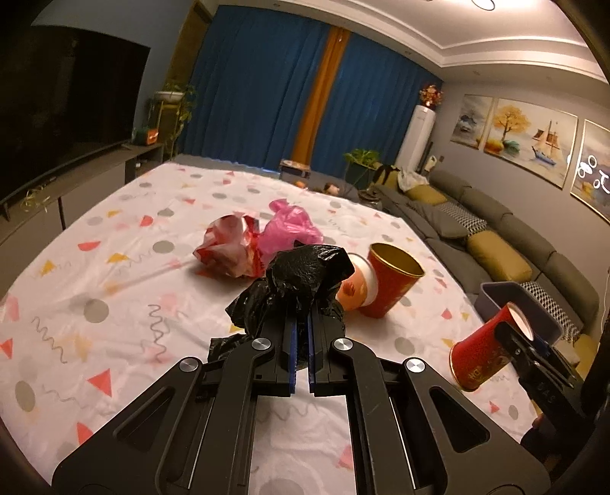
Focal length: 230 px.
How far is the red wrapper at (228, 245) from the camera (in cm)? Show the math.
Physical span ≈ 6.7 cm
Opposite edges: (228, 275), (230, 215)
Span in pixels = √((230 − 228)² + (275 − 215)²) = 60 px
Distance = focal length × physical span ÷ span in pixels = 230 × 6.7 ÷ 60 = 25.7 cm
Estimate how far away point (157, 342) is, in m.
0.165
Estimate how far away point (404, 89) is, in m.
2.636
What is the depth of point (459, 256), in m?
1.387
